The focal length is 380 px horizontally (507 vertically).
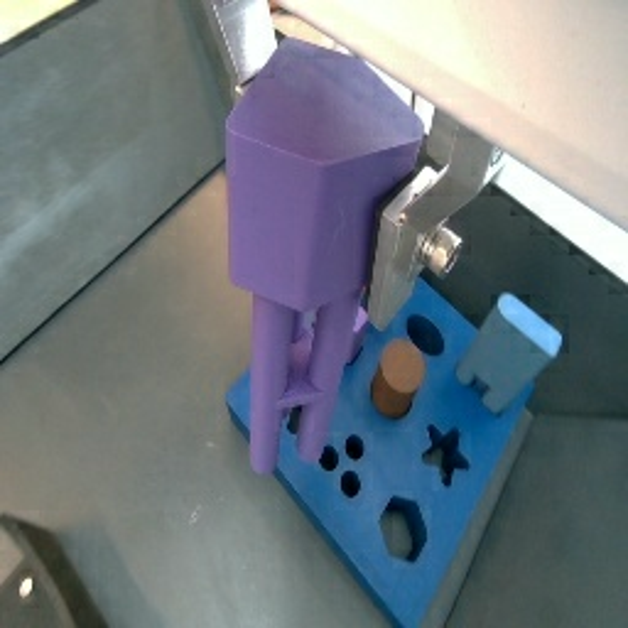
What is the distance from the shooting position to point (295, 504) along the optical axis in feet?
1.293

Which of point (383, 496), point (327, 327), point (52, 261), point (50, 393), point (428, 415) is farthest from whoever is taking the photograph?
point (52, 261)

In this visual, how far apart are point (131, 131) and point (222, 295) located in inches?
8.20

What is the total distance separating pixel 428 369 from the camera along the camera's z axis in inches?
15.89

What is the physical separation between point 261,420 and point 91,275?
40.9 cm

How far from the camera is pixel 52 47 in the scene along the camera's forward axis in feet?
1.502

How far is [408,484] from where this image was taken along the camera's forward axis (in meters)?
0.357

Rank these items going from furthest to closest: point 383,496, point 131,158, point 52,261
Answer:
1. point 131,158
2. point 52,261
3. point 383,496

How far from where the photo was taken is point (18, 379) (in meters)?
0.438

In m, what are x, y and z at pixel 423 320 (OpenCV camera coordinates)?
(0.131, 0.005, 0.430)

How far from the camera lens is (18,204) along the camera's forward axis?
17.47 inches

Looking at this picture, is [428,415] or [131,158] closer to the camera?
[428,415]

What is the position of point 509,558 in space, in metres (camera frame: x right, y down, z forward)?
(0.190, 0.172, 0.357)

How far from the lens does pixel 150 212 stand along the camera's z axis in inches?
20.63

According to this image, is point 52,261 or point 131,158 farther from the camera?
point 131,158

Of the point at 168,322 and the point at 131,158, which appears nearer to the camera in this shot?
the point at 168,322

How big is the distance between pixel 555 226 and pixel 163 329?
0.432 metres

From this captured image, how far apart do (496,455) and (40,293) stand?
52.7 centimetres

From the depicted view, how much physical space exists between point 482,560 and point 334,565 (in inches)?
5.66

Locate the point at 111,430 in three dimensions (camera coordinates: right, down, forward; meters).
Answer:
(-0.215, 0.096, 0.418)

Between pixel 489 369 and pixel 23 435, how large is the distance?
1.602 ft

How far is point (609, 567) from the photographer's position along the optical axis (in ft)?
1.002

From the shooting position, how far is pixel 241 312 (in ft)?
1.579
